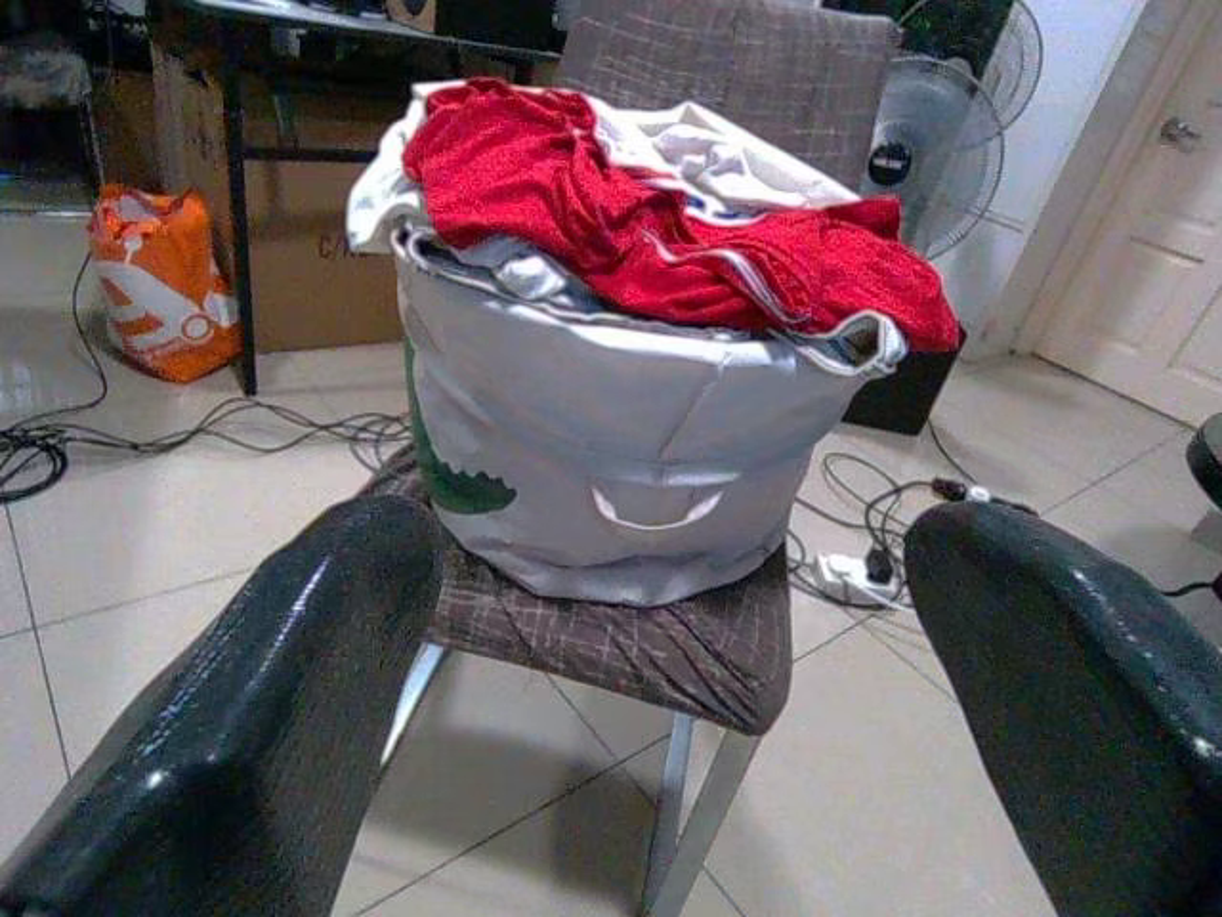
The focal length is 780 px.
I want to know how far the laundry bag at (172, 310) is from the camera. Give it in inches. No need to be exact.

55

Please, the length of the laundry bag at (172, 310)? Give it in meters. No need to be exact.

0.34

